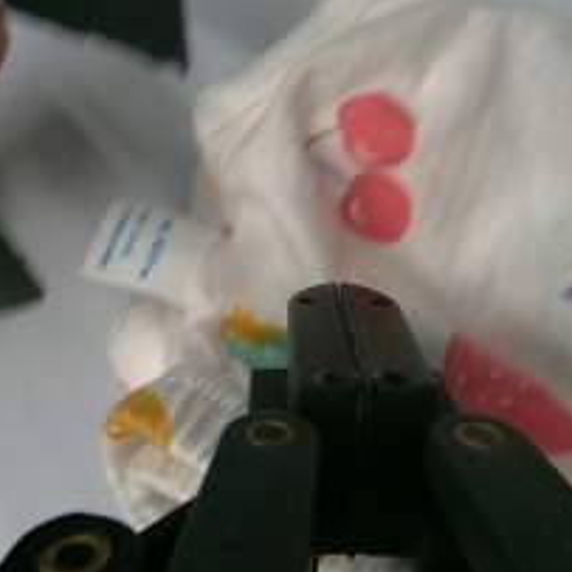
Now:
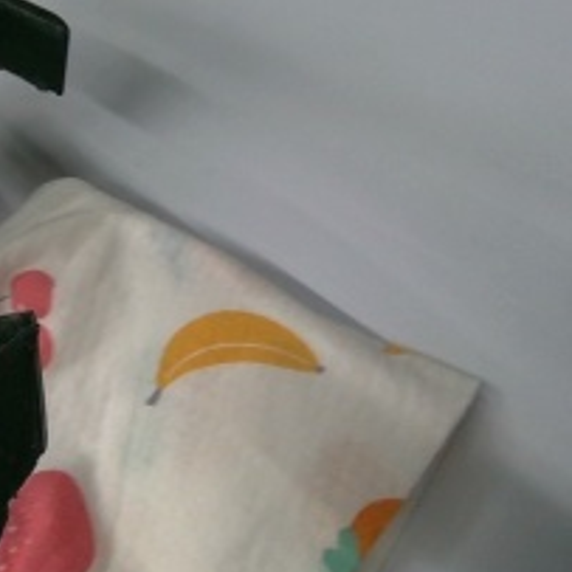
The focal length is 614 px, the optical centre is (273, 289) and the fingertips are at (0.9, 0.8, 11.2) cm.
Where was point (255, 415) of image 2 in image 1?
out of view
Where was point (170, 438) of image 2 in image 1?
out of view
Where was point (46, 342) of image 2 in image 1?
[400, 201]
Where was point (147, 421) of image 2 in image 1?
[567, 323]
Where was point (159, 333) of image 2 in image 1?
out of view
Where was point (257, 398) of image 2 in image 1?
out of view
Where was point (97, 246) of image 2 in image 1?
[476, 57]
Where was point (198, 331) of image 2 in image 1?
out of view
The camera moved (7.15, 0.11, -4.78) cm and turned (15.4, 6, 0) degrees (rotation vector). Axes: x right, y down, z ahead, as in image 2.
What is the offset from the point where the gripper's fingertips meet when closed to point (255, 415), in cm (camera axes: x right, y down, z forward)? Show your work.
Match in image 1: out of view, so can't triangulate
Estimated depth ~ 14.0 cm
Right of the camera = (x - centre x) * depth / focal length = (255 - 273) * 14.0 / 614 = -0.4 cm
Down from the camera = (y - centre y) * depth / focal length = (415 - 289) * 14.0 / 614 = 2.9 cm
From the fingertips = (right, down, depth) - fingertips = (-0.4, 2.9, 14.0) - (0.9, 0.8, 11.2) = (-1.3, 2.1, 2.8) cm
Between the fingers? no
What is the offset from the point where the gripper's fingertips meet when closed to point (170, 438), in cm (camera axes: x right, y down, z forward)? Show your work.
Match in image 1: out of view, so can't triangulate
Estimated depth ~ 14.9 cm
Right of the camera = (x - centre x) * depth / focal length = (170 - 273) * 14.9 / 614 = -2.5 cm
Down from the camera = (y - centre y) * depth / focal length = (438 - 289) * 14.9 / 614 = 3.6 cm
From the fingertips = (right, down, depth) - fingertips = (-2.5, 3.6, 14.9) - (0.9, 0.8, 11.2) = (-3.4, 2.8, 3.7) cm
Between the fingers? no
